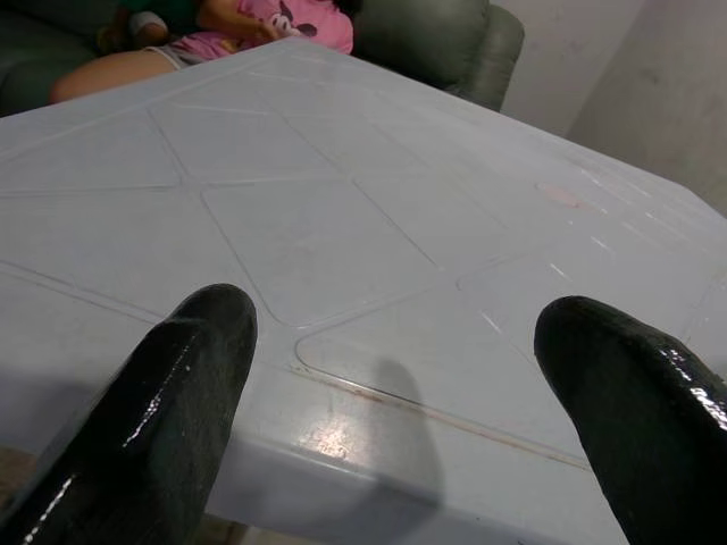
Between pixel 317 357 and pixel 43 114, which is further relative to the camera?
pixel 43 114

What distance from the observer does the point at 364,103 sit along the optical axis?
532mm

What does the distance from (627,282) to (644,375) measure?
32.2 centimetres

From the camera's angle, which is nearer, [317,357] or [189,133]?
[317,357]

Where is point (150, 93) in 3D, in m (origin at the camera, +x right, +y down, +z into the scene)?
(-0.156, -0.128, 0.329)

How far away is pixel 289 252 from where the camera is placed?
0.734 feet

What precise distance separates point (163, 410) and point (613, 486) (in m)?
0.07

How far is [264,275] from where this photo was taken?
202 millimetres

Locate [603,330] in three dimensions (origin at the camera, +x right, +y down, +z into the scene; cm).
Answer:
(4.1, 1.0, 8.2)

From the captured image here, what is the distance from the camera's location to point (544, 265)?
1.061 feet

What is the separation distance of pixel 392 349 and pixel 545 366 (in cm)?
9.5

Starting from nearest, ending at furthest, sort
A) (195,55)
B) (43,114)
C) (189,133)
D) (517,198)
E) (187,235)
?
(187,235), (43,114), (189,133), (517,198), (195,55)

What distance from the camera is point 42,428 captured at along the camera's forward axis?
0.13 metres

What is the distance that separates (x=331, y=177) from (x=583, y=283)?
0.620 ft

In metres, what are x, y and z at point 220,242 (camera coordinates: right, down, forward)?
(-0.067, -0.014, 0.210)

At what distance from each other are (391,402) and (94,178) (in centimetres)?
17.0

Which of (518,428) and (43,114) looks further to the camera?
(43,114)

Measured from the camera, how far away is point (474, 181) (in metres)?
0.43

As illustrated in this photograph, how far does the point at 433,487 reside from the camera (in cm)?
14.5

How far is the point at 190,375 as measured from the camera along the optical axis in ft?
0.23

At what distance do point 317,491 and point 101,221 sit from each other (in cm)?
13.8

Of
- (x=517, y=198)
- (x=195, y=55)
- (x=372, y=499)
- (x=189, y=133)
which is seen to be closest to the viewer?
(x=372, y=499)

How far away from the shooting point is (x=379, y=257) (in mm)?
251
